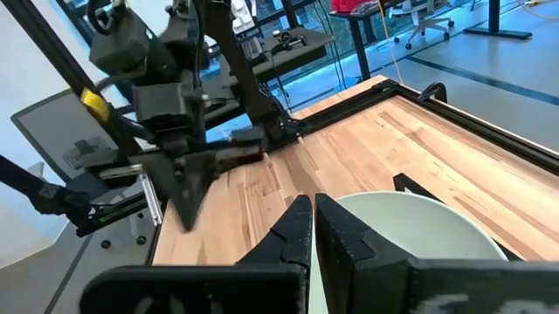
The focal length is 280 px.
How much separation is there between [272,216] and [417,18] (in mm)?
3809

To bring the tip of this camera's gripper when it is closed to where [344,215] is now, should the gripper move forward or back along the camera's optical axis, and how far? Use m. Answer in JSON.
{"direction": "back", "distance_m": 0.024}

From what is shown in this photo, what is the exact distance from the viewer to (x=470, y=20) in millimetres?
3361

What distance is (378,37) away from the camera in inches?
140.98

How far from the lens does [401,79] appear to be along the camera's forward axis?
2.842 m

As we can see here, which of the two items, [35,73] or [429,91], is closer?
[429,91]

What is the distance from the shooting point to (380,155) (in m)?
0.624

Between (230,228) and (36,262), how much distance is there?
9.628 feet

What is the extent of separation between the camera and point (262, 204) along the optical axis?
633 millimetres

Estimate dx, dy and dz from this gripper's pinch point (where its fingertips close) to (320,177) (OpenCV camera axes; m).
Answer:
(0.067, 0.027, 0.528)

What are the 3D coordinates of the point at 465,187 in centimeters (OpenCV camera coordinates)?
(30.3, 5.2, 47.5)

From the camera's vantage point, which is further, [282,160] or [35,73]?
[35,73]

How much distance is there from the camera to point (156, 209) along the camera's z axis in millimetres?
724

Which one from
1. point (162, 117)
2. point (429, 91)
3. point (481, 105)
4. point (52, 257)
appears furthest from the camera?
point (52, 257)

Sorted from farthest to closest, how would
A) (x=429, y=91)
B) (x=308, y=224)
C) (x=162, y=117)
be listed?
(x=429, y=91), (x=162, y=117), (x=308, y=224)

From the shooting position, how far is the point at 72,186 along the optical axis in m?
2.150

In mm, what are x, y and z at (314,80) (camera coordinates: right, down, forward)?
(368, -956, 3542)

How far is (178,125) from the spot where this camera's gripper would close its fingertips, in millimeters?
226

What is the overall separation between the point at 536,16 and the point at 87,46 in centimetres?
490.7

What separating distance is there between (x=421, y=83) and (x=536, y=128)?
1109 mm

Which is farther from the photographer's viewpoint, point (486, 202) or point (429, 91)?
point (429, 91)

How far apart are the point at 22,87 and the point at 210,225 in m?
2.998

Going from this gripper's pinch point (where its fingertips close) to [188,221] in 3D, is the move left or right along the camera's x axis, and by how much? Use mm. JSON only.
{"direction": "left", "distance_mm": 108}

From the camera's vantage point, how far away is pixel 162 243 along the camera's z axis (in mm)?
645

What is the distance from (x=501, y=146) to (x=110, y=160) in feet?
2.033

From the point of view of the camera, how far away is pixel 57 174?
2.172 m

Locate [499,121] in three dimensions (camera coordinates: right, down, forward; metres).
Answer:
(1.403, -0.233, 1.844)
